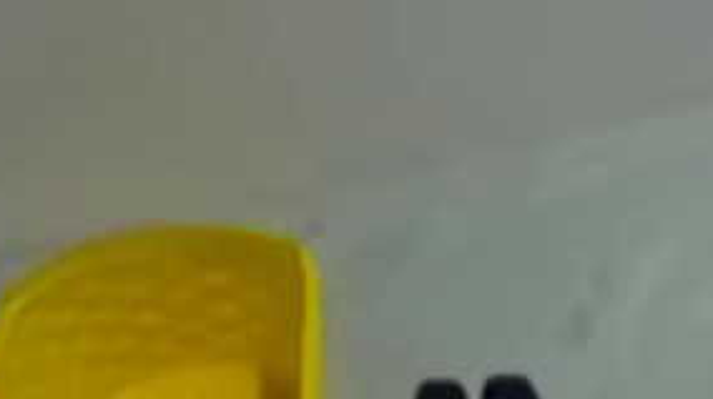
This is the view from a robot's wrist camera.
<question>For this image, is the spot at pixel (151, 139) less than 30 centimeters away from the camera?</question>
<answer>Nope</answer>
